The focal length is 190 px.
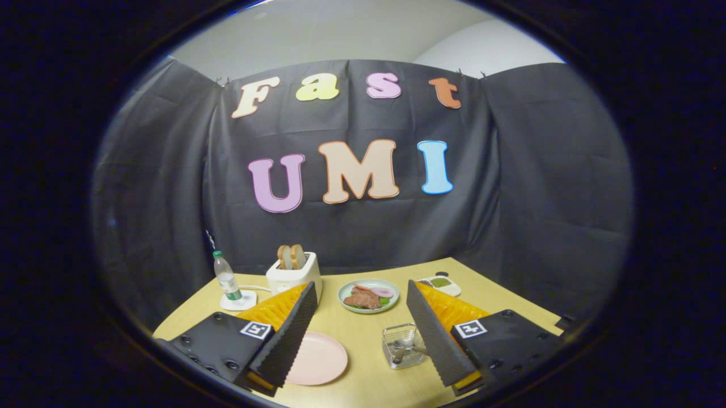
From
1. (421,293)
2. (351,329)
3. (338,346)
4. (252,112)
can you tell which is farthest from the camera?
(252,112)

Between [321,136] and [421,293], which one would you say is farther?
[321,136]

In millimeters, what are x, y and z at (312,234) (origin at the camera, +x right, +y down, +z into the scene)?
(-252, 124, 833)

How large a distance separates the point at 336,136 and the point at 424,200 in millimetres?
546

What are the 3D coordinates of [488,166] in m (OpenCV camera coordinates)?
(0.671, -0.288, 0.844)

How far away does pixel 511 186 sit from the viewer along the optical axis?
75.9 cm

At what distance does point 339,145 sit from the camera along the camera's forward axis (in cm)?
80.1

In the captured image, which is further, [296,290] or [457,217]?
[457,217]

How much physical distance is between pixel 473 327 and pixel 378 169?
2.704 feet

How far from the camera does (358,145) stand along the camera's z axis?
812 millimetres

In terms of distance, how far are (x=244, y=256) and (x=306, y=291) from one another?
2.963 ft

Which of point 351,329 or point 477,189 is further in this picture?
point 477,189

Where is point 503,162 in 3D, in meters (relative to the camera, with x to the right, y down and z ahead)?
(0.761, -0.312, 0.797)

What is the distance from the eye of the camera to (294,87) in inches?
28.70

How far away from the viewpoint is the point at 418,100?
806 millimetres

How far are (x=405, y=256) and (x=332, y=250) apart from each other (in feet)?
1.184

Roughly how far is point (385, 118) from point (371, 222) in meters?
0.594

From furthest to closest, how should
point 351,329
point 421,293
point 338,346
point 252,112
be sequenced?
point 252,112
point 351,329
point 338,346
point 421,293

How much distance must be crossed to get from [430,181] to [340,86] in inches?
29.50

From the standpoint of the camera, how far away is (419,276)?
2.299 feet

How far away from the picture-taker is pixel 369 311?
0.464m

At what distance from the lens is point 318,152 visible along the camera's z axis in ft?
2.601

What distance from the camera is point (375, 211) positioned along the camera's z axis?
33.67 inches
